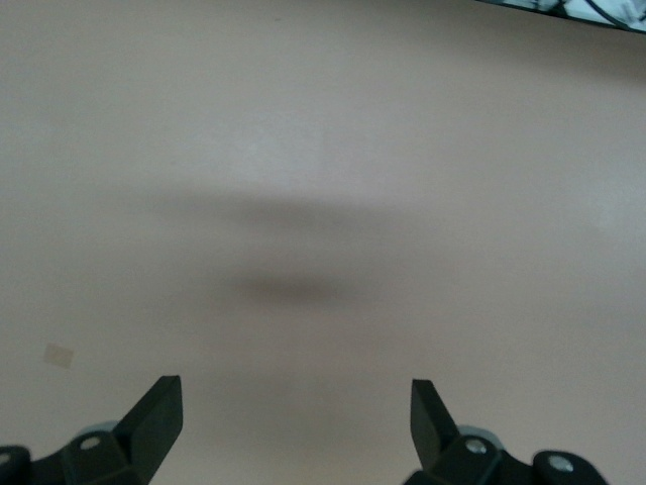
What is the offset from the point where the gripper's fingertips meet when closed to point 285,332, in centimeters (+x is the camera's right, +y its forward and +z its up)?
(-3.8, 30.8, -4.7)

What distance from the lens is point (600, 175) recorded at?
47.7 centimetres

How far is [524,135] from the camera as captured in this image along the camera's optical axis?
0.461 metres

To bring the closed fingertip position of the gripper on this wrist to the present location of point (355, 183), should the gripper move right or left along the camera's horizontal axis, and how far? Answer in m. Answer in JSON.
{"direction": "right", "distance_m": 0.046}

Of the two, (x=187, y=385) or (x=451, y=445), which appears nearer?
(x=451, y=445)

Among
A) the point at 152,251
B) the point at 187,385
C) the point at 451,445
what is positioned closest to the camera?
the point at 451,445

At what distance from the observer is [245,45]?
417mm

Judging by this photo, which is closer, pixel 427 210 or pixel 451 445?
pixel 451 445

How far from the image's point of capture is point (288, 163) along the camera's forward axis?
0.441 m

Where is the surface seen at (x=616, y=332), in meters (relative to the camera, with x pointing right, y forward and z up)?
(0.387, 0.515, -0.118)

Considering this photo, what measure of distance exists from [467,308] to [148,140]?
0.424 meters

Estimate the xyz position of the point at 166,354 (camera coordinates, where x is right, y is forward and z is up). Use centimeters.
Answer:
(-19.0, 46.2, -13.1)

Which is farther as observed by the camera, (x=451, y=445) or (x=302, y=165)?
(x=302, y=165)

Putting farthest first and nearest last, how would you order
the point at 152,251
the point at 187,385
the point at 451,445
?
the point at 187,385
the point at 152,251
the point at 451,445

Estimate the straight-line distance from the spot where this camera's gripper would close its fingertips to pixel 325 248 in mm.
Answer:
301

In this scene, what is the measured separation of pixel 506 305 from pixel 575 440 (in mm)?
229

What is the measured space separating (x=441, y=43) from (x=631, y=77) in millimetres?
237

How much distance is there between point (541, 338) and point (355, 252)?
0.274 meters

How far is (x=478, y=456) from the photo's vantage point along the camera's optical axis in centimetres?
9.9

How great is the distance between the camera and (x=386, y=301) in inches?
18.78

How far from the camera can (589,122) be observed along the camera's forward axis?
1.527 feet

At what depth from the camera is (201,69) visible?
41.7cm

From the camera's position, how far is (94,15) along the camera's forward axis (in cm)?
40.0

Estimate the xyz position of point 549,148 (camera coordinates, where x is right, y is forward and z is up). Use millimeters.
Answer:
(269, 466, 115)

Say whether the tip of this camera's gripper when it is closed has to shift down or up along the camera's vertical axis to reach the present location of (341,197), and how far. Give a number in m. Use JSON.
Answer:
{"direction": "up", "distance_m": 0.113}

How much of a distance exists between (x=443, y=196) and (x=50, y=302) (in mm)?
470

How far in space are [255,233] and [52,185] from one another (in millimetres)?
225
